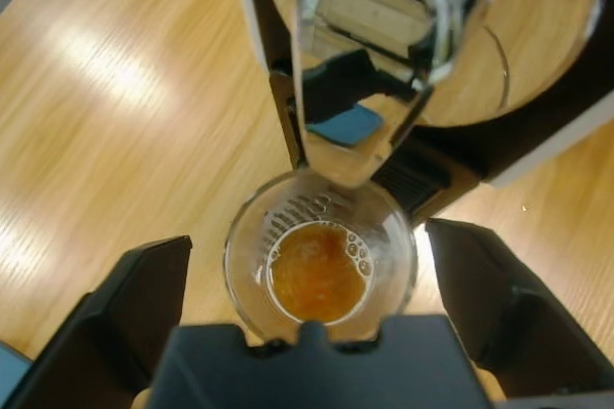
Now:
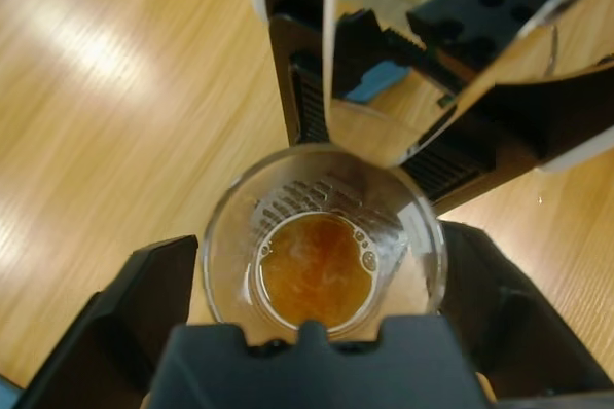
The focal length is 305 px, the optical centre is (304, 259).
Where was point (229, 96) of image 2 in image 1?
[241, 120]
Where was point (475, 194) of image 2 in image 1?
[445, 207]
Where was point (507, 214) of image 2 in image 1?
[493, 221]
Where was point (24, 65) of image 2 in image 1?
[60, 95]
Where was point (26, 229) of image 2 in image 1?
[64, 239]
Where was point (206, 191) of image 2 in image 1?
[220, 205]
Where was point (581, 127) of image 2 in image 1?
[511, 156]
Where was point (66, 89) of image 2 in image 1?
[98, 117]
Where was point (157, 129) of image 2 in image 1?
[178, 151]
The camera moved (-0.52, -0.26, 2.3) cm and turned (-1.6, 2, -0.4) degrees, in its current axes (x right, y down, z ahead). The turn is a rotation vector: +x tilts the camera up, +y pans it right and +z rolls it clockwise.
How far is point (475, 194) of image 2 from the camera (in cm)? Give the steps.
In image 1: (445, 207)
Lens distortion: small
Corrected for the turn = (445, 207) rotated by (1.6, -2, 0.4) degrees = (433, 200)
Parallax in x = 433 - 475 = -42 px
Pixels from centre = 433 - 304 = 129 px
Depth = (focal length * move right - pixels from centre * move ahead) / parallax = (305 * (-0.52) - 129 * 2.3) / (-42) = (-158.6 - 296.7) / (-42) = -455.3 / (-42) = 10.8 cm
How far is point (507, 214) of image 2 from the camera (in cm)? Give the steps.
In image 1: (493, 221)
Lens distortion: small
Corrected for the turn = (493, 221) rotated by (1.6, -2, 0.4) degrees = (480, 214)
Parallax in x = 480 - 507 = -27 px
Pixels from centre = 480 - 304 = 176 px
Depth = (focal length * move right - pixels from centre * move ahead) / parallax = (305 * (-0.52) - 176 * 2.3) / (-27) = (-158.6 - 404.8) / (-27) = -563.4 / (-27) = 20.9 cm
